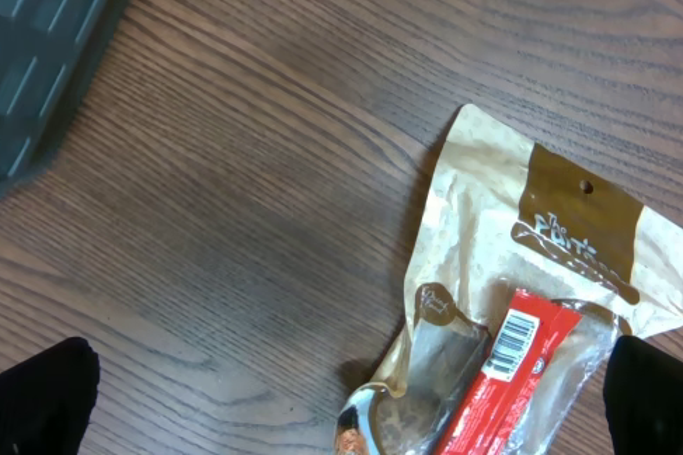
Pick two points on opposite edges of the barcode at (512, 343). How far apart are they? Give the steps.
Actual size ≈ 3.2 cm
Opposite edges: (497, 378), (526, 313)
Size in pixels = √((526 − 497)² + (378 − 313)²) = 71 px
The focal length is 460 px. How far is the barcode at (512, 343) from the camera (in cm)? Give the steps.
Depth = focal length × actual size ÷ size in pixels = 460 × 3.2 ÷ 71 = 20.7 cm
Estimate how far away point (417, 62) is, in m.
0.240
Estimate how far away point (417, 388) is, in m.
0.241
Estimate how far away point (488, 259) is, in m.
0.216
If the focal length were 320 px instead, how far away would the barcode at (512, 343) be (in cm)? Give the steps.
Depth = focal length × actual size ÷ size in pixels = 320 × 3.2 ÷ 71 = 14.4 cm
